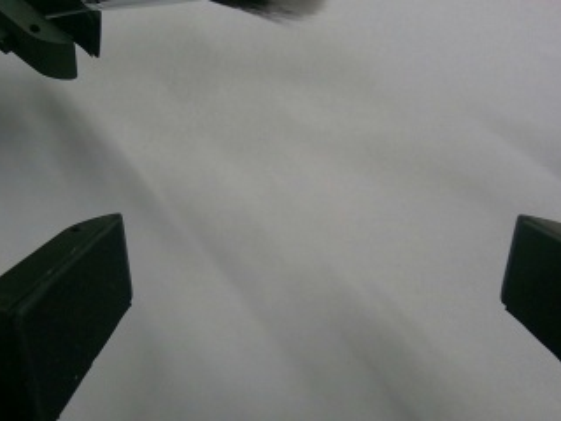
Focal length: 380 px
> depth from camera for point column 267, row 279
18.0cm.
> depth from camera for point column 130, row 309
18.4cm.
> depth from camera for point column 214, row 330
17.3cm.
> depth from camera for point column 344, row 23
25.4cm.
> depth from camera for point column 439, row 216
18.1cm.
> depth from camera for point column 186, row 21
28.1cm.
